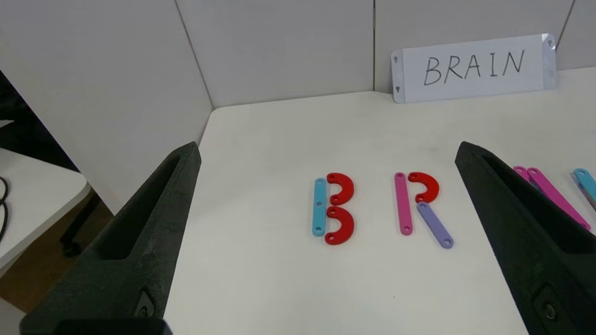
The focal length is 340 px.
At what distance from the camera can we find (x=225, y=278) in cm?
49.5

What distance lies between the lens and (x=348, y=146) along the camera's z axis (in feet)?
2.19

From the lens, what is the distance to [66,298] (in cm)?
6.7

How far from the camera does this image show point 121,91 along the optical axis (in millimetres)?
507

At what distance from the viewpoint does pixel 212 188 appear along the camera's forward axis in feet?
2.10

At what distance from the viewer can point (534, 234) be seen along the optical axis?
81 mm

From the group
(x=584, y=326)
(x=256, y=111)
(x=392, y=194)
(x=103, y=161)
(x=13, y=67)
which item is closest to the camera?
(x=584, y=326)

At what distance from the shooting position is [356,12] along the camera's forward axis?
2.212 feet

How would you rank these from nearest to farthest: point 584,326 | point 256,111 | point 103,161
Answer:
point 584,326
point 103,161
point 256,111

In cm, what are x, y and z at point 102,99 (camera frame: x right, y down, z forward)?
(-27.1, -9.5, 46.8)

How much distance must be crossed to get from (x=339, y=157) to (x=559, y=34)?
0.54m

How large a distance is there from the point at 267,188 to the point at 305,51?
32.6 cm

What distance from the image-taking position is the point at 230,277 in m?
0.49

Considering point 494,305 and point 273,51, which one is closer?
point 494,305

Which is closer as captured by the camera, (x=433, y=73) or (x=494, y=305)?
(x=494, y=305)

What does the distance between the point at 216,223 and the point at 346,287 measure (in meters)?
0.25

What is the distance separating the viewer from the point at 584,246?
7.5cm

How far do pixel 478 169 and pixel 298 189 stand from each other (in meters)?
0.50

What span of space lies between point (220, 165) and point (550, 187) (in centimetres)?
57.9

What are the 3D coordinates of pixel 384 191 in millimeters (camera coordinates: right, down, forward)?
(146, 40, 566)

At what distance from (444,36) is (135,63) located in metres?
0.61

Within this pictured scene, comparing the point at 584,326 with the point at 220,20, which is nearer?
the point at 584,326

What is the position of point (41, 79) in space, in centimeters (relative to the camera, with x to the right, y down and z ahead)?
(-28.8, -9.9, 37.9)
